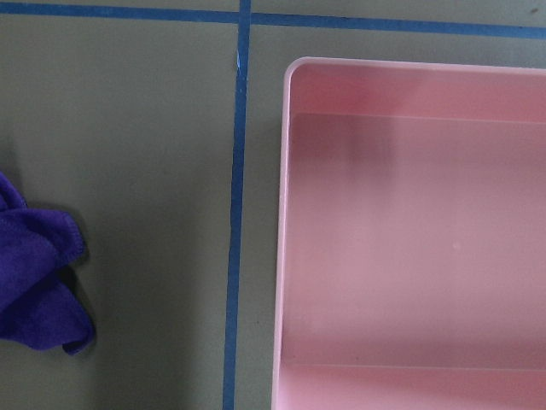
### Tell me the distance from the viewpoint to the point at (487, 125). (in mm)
approximately 344 mm

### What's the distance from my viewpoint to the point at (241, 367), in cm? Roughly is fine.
approximately 35 cm

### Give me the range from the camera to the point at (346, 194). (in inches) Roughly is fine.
approximately 14 in

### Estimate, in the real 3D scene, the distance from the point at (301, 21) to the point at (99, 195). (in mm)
approximately 232 mm

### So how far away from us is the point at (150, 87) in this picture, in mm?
approximately 343 mm

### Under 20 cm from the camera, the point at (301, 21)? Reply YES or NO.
NO

